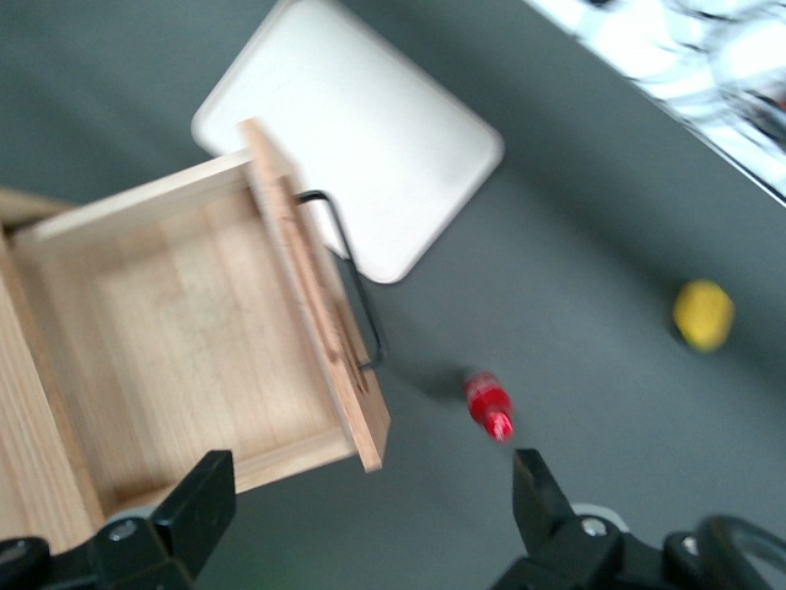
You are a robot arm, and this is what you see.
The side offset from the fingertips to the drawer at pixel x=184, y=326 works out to 7.1 inches to the left.
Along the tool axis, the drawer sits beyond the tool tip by 10.3 inches.
